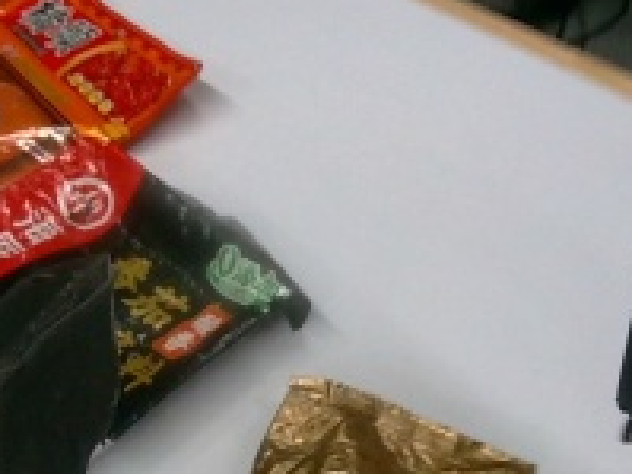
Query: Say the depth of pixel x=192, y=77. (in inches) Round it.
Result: 15 in
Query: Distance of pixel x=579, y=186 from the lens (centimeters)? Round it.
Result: 36 cm
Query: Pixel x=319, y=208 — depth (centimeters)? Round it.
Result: 35 cm
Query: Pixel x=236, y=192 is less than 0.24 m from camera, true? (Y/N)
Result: N
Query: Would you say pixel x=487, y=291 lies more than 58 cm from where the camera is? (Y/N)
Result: N
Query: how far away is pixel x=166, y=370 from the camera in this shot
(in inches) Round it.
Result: 10 in
